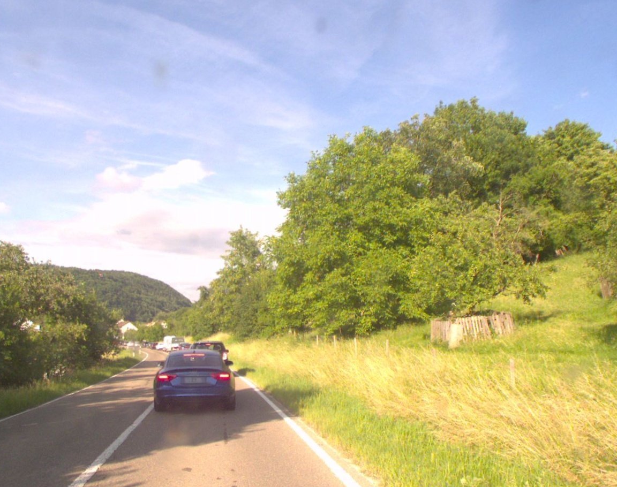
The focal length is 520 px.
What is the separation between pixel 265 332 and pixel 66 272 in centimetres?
2788

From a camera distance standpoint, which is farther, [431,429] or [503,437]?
[431,429]

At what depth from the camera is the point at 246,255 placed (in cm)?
6233

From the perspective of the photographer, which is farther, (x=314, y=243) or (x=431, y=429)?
(x=314, y=243)

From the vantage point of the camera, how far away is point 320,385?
14375 mm

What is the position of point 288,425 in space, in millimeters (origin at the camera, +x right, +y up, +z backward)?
(-366, -3208, -9043)

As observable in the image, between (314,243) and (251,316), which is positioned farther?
(251,316)

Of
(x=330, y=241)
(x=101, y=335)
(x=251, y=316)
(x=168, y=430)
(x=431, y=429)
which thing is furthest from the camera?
(x=251, y=316)

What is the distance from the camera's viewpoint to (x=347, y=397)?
11.3 meters

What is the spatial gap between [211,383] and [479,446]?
5731 millimetres

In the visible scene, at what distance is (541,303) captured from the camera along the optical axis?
26074mm

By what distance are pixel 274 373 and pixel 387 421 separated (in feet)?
45.5

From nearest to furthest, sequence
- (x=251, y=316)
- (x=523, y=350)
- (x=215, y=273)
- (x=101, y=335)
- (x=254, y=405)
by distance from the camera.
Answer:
1. (x=254, y=405)
2. (x=523, y=350)
3. (x=101, y=335)
4. (x=251, y=316)
5. (x=215, y=273)

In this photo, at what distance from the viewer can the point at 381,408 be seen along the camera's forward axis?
989 centimetres

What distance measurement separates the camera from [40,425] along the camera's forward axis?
856cm

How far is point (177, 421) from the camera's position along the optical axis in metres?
9.41

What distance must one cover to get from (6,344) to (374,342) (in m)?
15.1

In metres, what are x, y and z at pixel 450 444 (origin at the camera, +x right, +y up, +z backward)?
(1.77, -2.53, -6.67)

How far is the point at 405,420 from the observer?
859cm

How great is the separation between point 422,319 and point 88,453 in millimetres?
24268

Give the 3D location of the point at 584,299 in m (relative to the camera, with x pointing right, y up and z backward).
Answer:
(11.90, -2.65, -25.35)

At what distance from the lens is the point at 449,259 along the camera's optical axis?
21830mm

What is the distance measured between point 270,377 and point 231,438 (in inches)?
467
